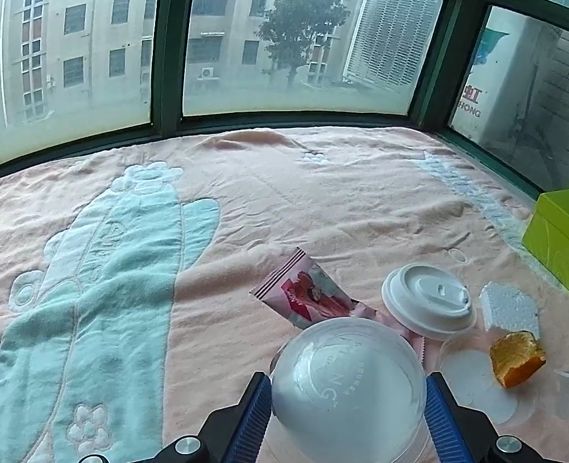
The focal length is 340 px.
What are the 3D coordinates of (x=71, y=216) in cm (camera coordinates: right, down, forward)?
(-26.1, -3.0, 36.2)

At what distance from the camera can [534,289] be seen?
327mm

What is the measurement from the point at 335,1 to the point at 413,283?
1.926ft

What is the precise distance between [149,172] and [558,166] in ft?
4.148

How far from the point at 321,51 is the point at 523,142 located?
0.802 metres

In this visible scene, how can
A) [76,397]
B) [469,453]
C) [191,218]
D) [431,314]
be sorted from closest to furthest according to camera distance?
[469,453] → [76,397] → [431,314] → [191,218]

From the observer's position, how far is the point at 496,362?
22.1cm

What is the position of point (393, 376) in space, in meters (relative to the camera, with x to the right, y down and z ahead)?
(0.040, 0.054, 0.115)

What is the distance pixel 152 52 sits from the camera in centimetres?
50.0

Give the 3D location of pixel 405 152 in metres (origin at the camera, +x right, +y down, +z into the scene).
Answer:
(0.225, -0.158, 0.624)

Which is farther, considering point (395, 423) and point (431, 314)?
point (431, 314)

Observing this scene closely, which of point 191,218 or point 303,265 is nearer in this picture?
point 303,265

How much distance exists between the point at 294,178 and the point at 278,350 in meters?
0.277

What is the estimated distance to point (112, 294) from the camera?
26.7 centimetres

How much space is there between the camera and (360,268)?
32.8cm

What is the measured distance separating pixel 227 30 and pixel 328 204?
1.264ft

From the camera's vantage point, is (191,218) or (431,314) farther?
(191,218)

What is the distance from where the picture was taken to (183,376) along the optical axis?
0.715ft

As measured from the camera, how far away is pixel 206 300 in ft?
0.910

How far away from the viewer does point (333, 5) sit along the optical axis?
578 millimetres

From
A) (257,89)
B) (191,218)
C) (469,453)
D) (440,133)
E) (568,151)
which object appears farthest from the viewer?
(568,151)

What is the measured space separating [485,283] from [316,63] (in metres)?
0.543

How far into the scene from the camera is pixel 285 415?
0.373ft
